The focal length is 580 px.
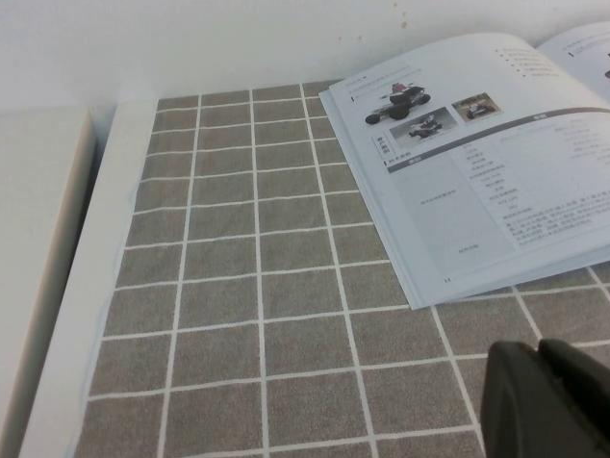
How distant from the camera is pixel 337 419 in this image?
0.283 meters

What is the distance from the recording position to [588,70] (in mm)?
506

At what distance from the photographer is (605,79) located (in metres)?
0.489

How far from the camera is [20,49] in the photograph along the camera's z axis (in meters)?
0.522

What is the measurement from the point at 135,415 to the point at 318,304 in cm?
11.7

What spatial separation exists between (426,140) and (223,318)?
0.694 feet

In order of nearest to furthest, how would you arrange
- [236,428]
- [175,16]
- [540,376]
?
[540,376] < [236,428] < [175,16]

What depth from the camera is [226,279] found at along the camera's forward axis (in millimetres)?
365

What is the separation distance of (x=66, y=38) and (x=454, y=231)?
1.252 ft

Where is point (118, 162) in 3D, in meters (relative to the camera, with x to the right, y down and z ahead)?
(-0.155, -0.056, 0.485)

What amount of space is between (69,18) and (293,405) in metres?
0.401

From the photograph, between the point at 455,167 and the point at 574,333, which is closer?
the point at 574,333

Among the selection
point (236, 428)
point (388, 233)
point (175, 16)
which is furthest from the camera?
point (175, 16)

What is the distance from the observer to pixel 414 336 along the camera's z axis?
32.0cm

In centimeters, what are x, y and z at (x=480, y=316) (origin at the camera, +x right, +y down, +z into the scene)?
(9.9, 4.9, 32.8)

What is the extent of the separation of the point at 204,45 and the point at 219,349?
0.326m

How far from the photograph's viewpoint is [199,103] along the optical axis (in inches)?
21.96

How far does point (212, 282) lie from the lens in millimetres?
364

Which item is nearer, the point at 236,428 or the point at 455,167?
the point at 236,428

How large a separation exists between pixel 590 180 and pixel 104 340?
307 mm

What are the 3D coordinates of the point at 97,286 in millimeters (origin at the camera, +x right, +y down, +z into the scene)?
(-131, 36, 369)

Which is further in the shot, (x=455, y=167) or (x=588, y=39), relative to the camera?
(x=588, y=39)

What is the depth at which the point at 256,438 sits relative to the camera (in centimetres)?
27.8
